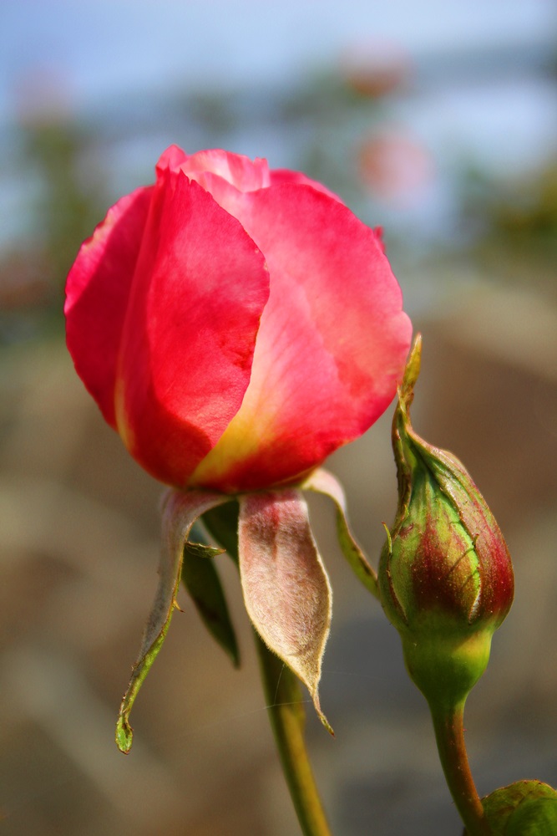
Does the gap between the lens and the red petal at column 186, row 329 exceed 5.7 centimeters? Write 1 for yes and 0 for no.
1
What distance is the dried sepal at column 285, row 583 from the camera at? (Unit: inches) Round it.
5 inches
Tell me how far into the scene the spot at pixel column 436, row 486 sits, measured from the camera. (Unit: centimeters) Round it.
11 centimeters
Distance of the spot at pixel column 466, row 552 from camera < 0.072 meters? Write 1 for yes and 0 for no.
0
